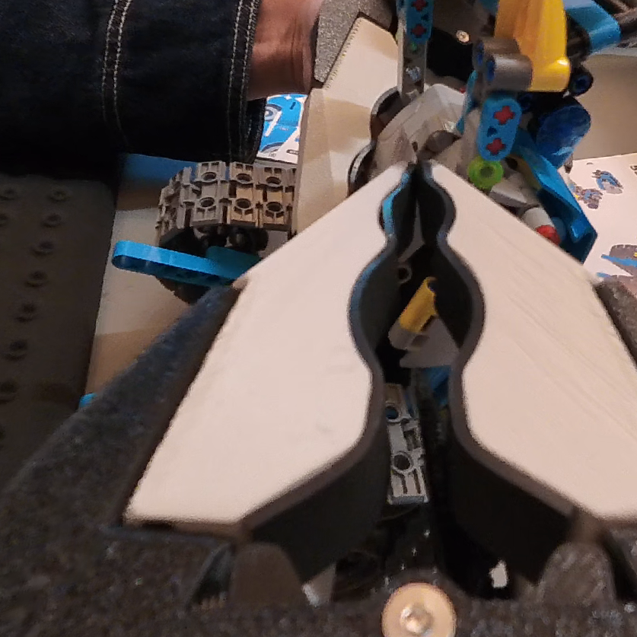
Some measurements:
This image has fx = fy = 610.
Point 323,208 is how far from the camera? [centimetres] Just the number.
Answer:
18.9
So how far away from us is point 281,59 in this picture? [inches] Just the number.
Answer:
13.0
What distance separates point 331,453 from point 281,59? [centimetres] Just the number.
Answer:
30.2
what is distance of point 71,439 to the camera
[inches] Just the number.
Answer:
3.2
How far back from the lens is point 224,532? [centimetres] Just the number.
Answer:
6.9
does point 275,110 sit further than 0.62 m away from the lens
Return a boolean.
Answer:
False
